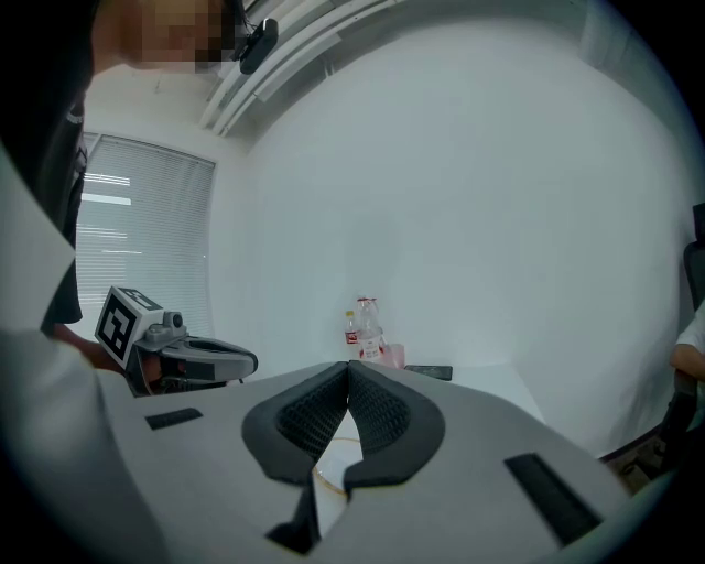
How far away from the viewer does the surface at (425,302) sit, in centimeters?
53.3 centimeters
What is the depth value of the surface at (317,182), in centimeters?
76.7 centimeters
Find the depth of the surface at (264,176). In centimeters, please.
103.5 centimeters
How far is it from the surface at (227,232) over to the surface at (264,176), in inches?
21.0 inches
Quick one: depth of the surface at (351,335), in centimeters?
63.3 centimeters
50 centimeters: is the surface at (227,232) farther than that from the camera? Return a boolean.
true
